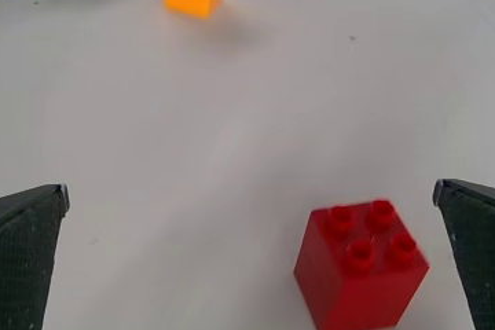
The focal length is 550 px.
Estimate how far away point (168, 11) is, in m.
0.345
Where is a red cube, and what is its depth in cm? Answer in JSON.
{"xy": [362, 267], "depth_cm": 16.6}
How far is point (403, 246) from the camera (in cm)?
17.4
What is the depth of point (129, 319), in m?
0.186
